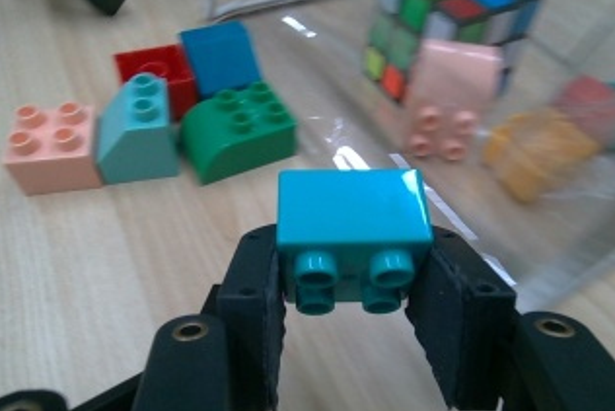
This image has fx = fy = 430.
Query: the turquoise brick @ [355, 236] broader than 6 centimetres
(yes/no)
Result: No
